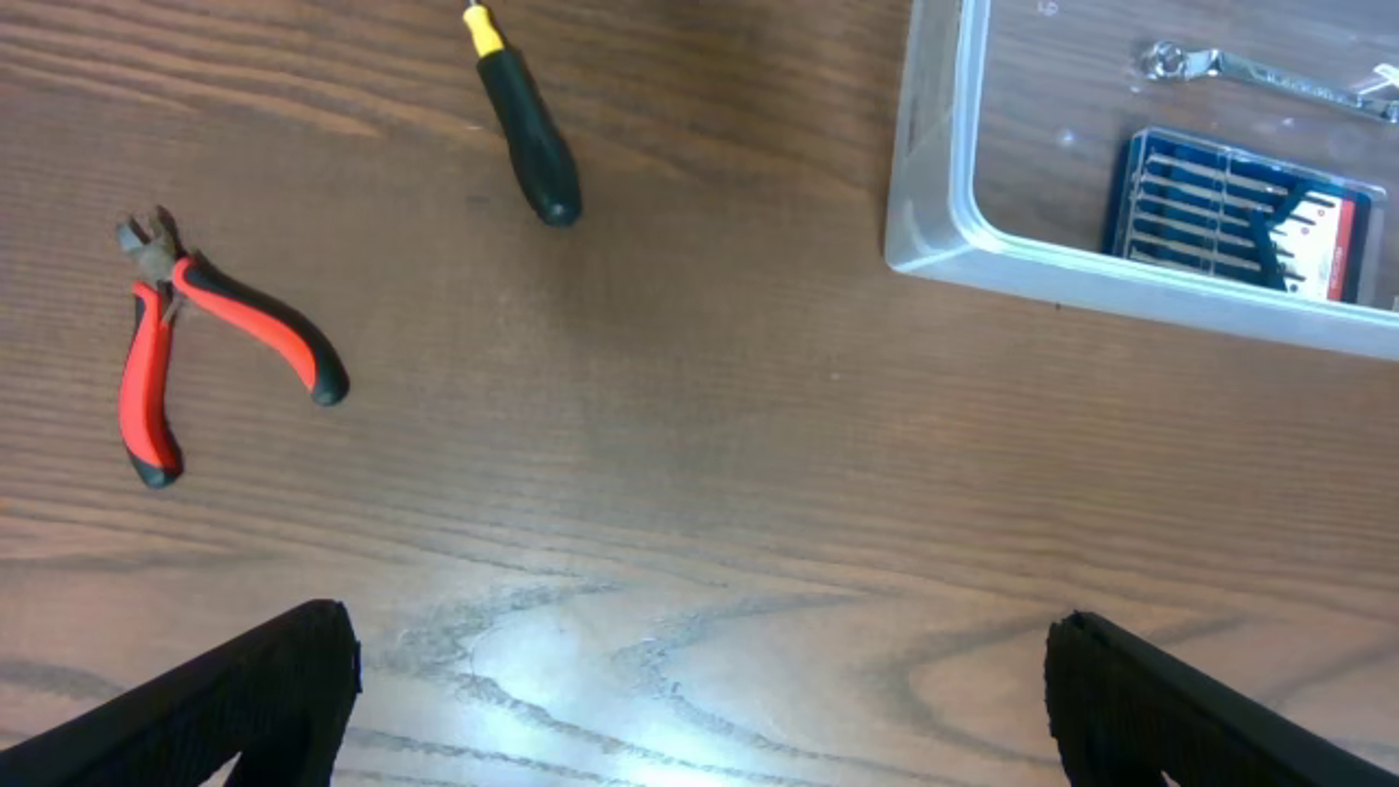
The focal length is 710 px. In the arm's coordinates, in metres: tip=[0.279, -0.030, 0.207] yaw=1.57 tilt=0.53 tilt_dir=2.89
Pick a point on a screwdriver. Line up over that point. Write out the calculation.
Screwdriver: pixel (541, 160)
Going straight down, the gripper lands at: (630, 502)
Gap right in the picture ≈ -0.040 m
Gap up in the picture ≈ 0.144 m
Picture right, in the arm's axes = (cos(yaw), sin(yaw)) = (cos(1.57), sin(1.57)) = (0.001, 1.000)
Picture up, in the arm's axes = (-sin(yaw), cos(yaw)) = (-1.000, 0.001)
Move = gap right × picture right + gap up × picture up = -0.040 × (0.001, 1.000) + 0.144 × (-1.000, 0.001) = (-0.144, -0.040) m
Goal = tip + move = (0.279, -0.030) + (-0.144, -0.040) = (0.135, -0.070) m
Distance to move = √((-0.144)² + (-0.040)²) = 0.149 m
Lined up already (within 0.02 m)? 0.149 ≥ 0.02, so no
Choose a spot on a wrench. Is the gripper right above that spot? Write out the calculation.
Wrench: pixel (1172, 64)
Going straight down, the gripper lands at: (630, 502)
Gap right in the picture ≈ 0.265 m
Gap up in the picture ≈ 0.216 m
Picture right, in the arm's axes = (cos(yaw), sin(yaw)) = (cos(1.57), sin(1.57)) = (0.001, 1.000)
Picture up, in the arm's axes = (-sin(yaw), cos(yaw)) = (-1.000, 0.001)
Move = gap right × picture right + gap up × picture up = 0.265 × (0.001, 1.000) + 0.216 × (-1.000, 0.001) = (-0.216, 0.265) m
Goal = tip + move = (0.279, -0.030) + (-0.216, 0.265) = (0.063, 0.235) m
Distance to move = √((-0.216)² + 0.265²) = 0.342 m
Lined up (within 0.02 m)? 0.342 ≥ 0.02, so no
